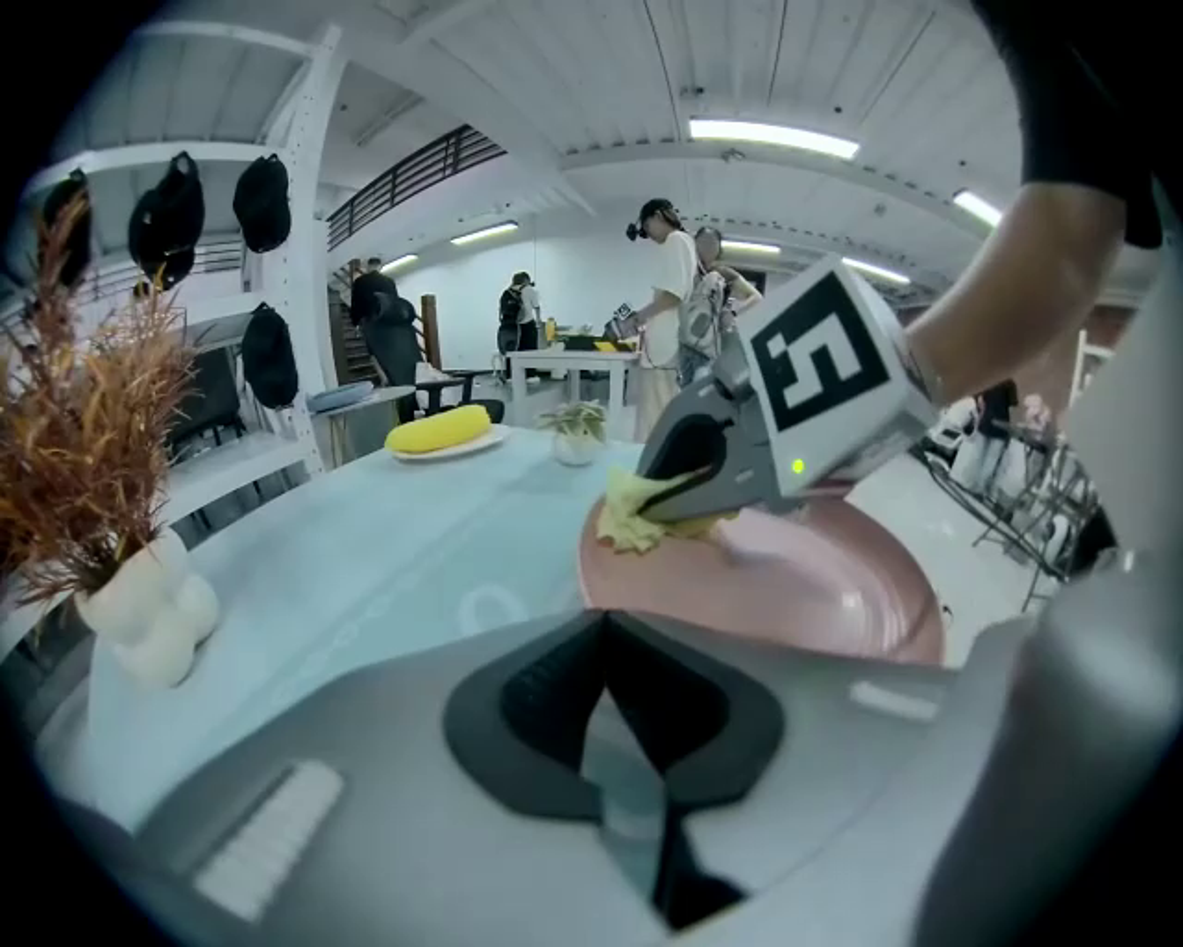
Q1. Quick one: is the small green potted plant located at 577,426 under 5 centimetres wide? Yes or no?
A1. No

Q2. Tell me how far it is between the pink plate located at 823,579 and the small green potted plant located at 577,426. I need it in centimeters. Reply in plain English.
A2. Looks like 27.3 centimetres.

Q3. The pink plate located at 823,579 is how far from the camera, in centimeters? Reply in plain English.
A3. The depth is 16.9 centimetres.

